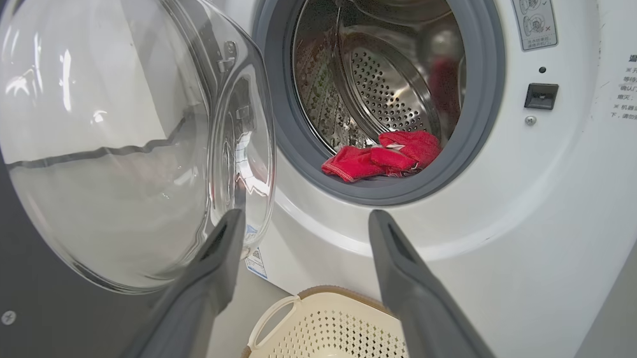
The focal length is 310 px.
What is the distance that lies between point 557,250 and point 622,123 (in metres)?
0.13

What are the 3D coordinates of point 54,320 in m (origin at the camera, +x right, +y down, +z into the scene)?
(-0.153, 0.082, 0.163)

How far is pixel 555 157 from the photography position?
0.958 ft

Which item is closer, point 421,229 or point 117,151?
point 117,151

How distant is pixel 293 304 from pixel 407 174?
0.28 m

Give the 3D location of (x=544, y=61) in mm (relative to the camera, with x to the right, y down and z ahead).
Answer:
(187, -98, 271)

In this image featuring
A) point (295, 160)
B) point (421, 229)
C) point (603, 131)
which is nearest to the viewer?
point (603, 131)

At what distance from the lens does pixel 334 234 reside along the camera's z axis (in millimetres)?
511

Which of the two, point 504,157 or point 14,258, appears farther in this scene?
point 504,157

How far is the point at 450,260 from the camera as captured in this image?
1.265 feet

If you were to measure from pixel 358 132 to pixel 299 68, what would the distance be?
1.007ft

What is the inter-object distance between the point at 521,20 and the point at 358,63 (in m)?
0.54

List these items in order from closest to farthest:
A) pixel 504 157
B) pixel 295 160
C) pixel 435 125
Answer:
pixel 504 157 < pixel 295 160 < pixel 435 125

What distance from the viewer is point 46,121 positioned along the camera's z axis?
15.3 centimetres

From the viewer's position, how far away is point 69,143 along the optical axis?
0.16m

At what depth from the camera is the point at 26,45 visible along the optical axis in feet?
0.48

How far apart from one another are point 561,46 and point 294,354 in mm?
538

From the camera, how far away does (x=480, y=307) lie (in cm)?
38.8

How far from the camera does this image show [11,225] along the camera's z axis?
0.14 metres

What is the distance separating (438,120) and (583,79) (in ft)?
1.49

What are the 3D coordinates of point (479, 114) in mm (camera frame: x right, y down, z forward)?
(155, -62, 315)

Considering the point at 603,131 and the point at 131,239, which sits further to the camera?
the point at 603,131

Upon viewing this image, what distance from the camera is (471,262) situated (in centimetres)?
37.0
